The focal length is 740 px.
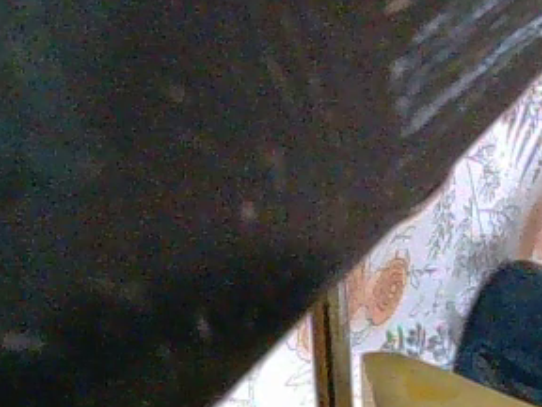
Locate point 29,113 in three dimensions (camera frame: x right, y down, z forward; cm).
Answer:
(-1.3, -0.5, 4.0)

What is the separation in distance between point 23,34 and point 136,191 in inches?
0.51

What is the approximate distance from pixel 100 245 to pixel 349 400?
47mm

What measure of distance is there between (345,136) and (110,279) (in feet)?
0.073

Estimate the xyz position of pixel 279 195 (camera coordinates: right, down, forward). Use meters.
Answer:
(0.001, -0.001, 0.056)

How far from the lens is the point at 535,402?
335 mm

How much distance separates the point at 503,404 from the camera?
0.078 metres

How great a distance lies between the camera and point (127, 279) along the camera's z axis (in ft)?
0.159

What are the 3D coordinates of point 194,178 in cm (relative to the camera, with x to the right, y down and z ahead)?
(-0.5, -0.2, 5.0)

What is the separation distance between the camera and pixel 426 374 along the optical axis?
8.5cm

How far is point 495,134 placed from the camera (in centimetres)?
32.1

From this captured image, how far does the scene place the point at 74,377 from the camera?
0.049 m

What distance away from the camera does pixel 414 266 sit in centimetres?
29.1

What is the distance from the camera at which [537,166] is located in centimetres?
39.0

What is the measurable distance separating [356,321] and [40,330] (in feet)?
0.728

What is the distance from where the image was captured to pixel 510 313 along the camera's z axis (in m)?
0.359

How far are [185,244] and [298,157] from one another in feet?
0.037
